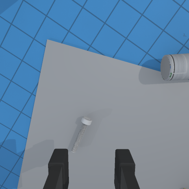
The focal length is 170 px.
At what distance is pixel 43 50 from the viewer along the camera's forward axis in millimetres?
147

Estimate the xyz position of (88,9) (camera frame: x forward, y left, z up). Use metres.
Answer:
(0.138, 0.005, 0.070)

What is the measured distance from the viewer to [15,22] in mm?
141

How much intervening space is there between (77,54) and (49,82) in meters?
0.037

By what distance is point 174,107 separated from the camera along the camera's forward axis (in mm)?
156

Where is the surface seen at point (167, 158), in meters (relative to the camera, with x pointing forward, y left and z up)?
(0.169, -0.074, -0.065)

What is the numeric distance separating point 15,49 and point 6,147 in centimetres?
10.0

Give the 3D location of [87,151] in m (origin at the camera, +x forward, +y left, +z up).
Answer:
(0.168, 0.007, -0.058)

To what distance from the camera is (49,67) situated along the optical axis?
14.9 centimetres

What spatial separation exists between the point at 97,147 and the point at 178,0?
14.9 centimetres

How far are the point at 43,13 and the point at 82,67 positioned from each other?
56 millimetres

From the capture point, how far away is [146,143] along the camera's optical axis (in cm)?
16.5

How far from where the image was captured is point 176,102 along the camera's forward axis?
15.5cm

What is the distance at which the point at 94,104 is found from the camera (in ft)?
0.513

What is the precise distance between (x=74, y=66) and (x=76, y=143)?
73 millimetres

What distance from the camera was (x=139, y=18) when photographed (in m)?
0.139

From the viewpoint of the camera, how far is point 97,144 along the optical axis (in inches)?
6.55
